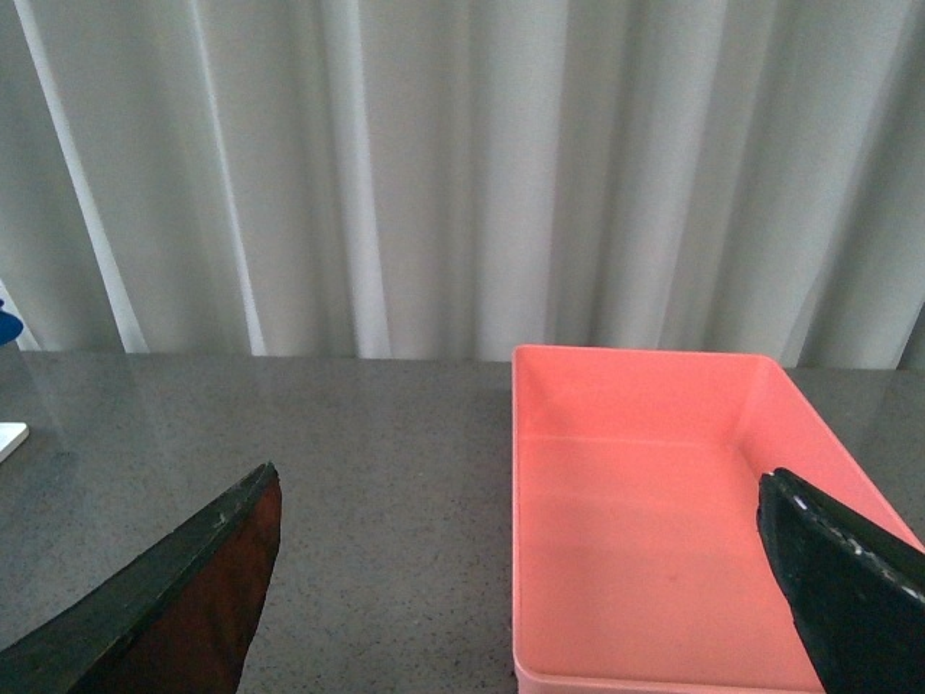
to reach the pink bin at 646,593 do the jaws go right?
yes
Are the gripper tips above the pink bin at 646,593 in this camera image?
yes
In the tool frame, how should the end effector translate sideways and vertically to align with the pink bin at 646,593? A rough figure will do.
13 cm to the right, 29 cm down
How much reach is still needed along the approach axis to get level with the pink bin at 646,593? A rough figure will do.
20 cm
